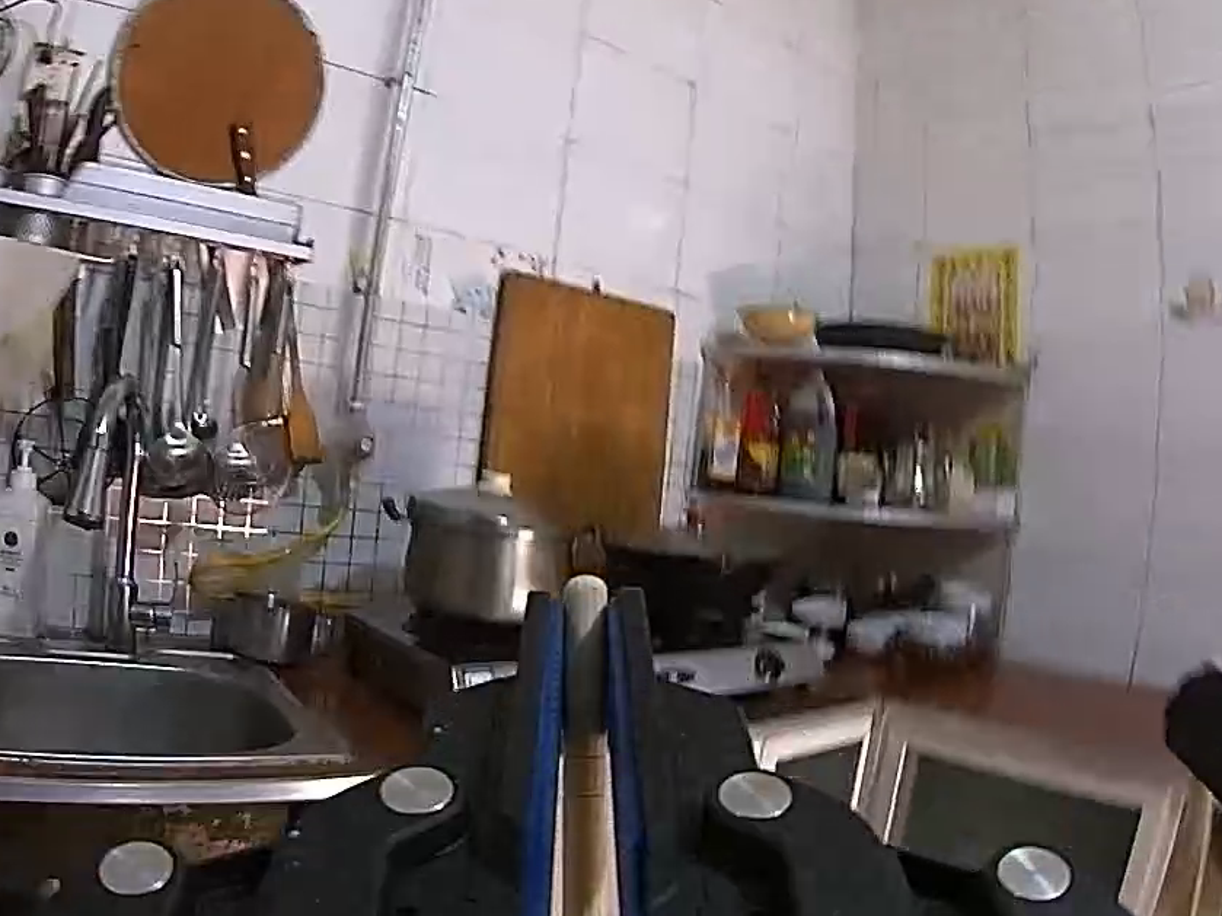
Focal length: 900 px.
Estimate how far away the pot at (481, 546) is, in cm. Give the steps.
Actual size ≈ 23.0 cm
Edges: (404, 572), (561, 533)
Apparent size = √((561 − 404)² + (572 − 533)²) = 162 px
Depth = focal length × actual size ÷ apparent size = 900 × 23.0 ÷ 162 = 127.8 cm
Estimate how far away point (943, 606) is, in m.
1.824
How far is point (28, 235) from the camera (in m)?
1.092
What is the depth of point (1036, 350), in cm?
188.6
